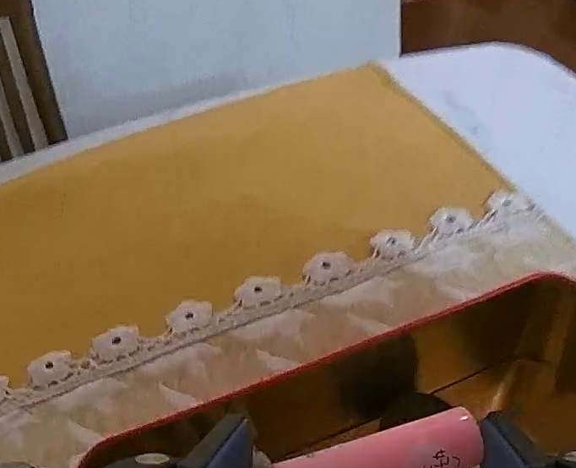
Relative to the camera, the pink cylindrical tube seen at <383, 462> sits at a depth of 14.1 cm.
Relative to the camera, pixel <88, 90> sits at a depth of 109.6 cm.
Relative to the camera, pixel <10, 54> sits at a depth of 87.3 cm.
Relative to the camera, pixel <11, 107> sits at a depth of 90.9 cm.
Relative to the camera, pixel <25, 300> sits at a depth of 31.7 cm.
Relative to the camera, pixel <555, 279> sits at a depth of 20.6 cm.
